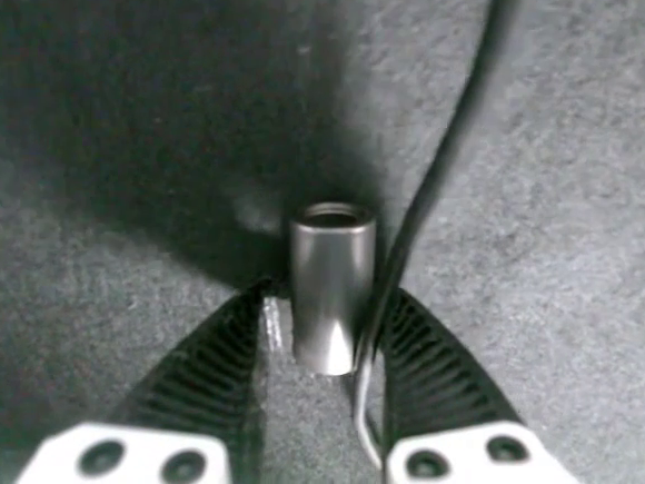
> longest dimension the grey metal sleeve at (331, 252)
(Unit: centimetres)
4
> Let me know the depth of the grey metal sleeve at (331, 252). (Unit: centimetres)
10
> Can you estimate how wide the grey metal sleeve at (331, 252) actually is? (Unit: centimetres)
2
